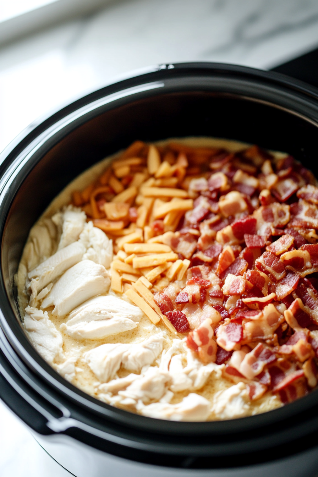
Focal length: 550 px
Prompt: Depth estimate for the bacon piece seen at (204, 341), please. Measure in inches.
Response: 15.1

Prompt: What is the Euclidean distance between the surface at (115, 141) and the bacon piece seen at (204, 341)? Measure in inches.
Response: 8.1

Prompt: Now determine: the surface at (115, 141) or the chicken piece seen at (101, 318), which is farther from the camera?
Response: surface at (115, 141)

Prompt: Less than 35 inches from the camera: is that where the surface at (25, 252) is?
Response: yes

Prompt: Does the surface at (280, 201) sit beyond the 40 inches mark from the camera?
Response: no

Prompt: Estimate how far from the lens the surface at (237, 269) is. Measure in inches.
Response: 16.8

